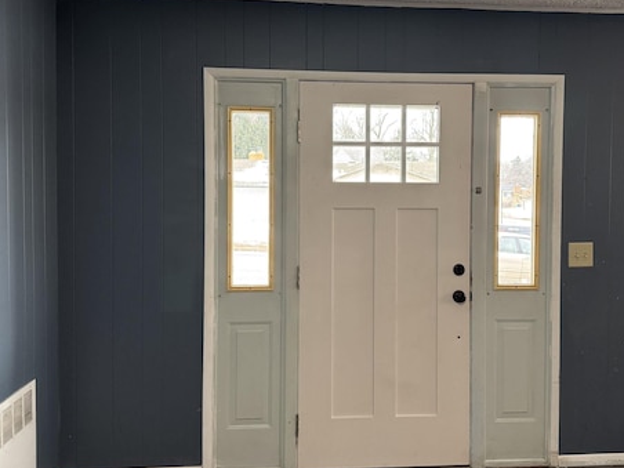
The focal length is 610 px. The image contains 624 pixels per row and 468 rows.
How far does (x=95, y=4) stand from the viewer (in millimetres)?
3039

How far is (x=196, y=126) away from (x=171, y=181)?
306mm

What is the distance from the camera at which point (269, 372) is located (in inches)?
126

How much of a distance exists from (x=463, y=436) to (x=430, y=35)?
84.2 inches

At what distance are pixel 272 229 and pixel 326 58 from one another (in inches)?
36.5

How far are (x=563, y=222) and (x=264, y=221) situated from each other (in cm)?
160

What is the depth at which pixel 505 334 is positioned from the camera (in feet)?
10.7

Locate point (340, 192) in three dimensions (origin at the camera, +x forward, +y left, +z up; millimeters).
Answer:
(3167, -149, 217)

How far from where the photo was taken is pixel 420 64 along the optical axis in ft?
10.3

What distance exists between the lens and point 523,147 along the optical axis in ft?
10.6

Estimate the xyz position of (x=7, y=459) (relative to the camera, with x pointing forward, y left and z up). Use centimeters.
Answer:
(253, 121, -90)

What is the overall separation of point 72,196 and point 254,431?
150 centimetres

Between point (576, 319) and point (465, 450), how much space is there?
3.02 feet

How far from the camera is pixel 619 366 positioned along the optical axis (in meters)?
3.27

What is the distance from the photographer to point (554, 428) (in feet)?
10.7

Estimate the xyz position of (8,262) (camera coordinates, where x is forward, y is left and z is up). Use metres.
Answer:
(2.53, 1.22, -0.11)

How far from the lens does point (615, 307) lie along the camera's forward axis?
3.26m

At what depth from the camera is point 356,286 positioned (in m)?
3.21
